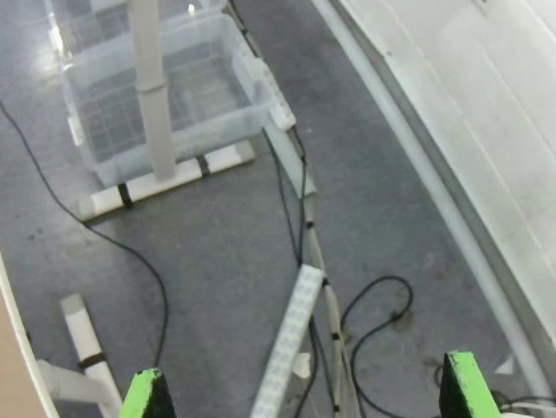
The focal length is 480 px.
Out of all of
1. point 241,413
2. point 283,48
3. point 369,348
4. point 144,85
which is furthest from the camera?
point 283,48

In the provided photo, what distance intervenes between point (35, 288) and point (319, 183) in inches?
32.96

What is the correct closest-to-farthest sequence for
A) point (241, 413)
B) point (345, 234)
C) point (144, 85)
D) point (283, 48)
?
point (144, 85), point (241, 413), point (345, 234), point (283, 48)

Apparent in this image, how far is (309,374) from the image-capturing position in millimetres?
1158

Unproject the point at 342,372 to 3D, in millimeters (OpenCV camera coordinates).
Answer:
(159, 410, 1168)

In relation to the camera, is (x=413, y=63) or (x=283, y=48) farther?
(x=283, y=48)

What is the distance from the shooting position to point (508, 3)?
0.94 metres

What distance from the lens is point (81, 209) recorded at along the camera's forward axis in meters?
1.25

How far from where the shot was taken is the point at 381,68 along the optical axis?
59.01 inches

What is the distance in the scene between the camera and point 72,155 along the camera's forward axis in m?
1.33

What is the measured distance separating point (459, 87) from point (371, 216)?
0.43 metres

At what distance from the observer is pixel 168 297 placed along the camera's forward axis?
1.20 metres

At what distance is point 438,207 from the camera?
54.32 inches

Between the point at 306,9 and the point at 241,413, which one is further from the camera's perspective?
the point at 306,9

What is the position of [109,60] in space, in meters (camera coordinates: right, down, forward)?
(-0.501, -0.440, 1.334)

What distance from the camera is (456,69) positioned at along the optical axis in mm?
1193

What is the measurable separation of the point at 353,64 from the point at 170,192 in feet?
2.40

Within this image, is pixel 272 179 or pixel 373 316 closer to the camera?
pixel 373 316

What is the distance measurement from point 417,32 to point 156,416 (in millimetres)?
1368

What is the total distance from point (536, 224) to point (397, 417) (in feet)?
2.01

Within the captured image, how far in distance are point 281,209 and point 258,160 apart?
6.40 inches

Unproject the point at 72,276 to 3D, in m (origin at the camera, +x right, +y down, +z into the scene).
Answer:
(-0.545, 0.166, 1.194)

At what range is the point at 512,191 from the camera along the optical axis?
1148 mm
